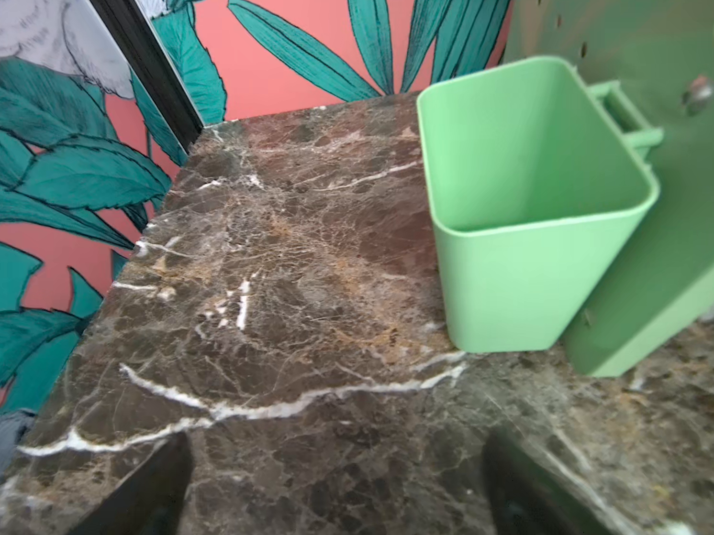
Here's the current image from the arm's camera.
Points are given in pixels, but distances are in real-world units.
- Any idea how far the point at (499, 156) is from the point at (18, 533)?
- 32.4 cm.
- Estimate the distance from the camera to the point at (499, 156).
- 17.3 cm.
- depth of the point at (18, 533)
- 16.8 cm.
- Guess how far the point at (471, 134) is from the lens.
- 16.6 cm.
